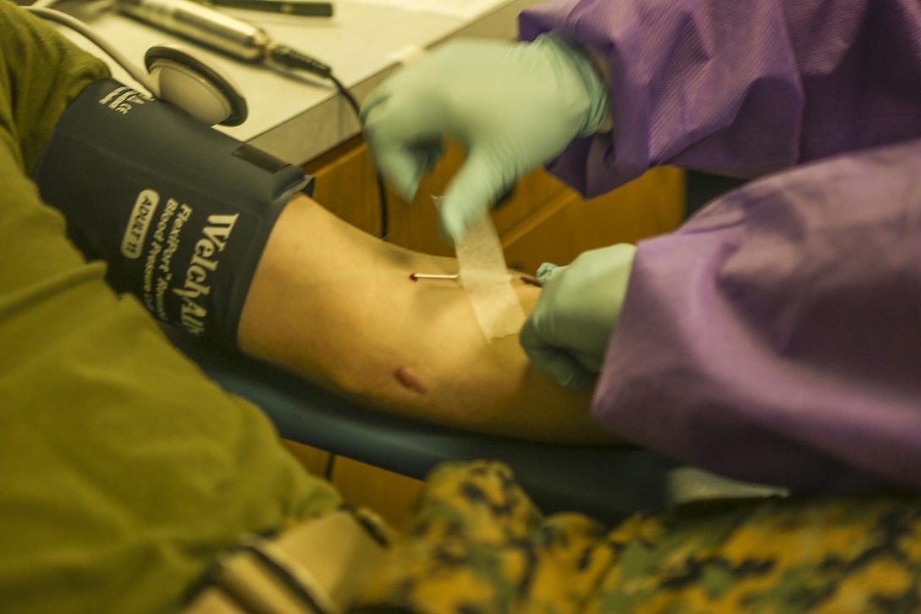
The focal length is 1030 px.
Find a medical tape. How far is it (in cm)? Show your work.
Location: (488, 281)
Endpoints: (473, 225), (504, 335)
Size in pixels = √((504 - 473)² + (335 - 225)²) = 114 px
Real size ≈ 6.1 cm
Depth = focal length × real size / size in pixels = 1030 × 6.1 / 114 = 55.1 cm
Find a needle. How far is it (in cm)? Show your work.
Location: (458, 276)
Endpoints: (409, 274), (543, 284)
Size in pixels = √((543 - 409)² + (284 - 274)²) = 134 px
Real size ≈ 7.4 cm
Depth = focal length × real size / size in pixels = 1030 × 7.4 / 134 = 56.9 cm
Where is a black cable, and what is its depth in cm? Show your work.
Location: (327, 73)
Endpoints: (286, 45), (388, 233)
Size in pixels = √((388 - 286)² + (233 - 45)²) = 214 px
Real size ≈ 14.1 cm
Depth = focal length × real size / size in pixels = 1030 × 14.1 / 214 = 67.9 cm
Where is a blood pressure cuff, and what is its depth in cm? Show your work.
Location: (164, 204)
Endpoints: (64, 113), (250, 281)
Size in pixels = √((250 - 64)² + (281 - 113)²) = 251 px
Real size ≈ 13.0 cm
Depth = focal length × real size / size in pixels = 1030 × 13.0 / 251 = 53.3 cm
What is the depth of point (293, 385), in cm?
55.9
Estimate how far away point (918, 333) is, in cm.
38.4
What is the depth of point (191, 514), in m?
0.389
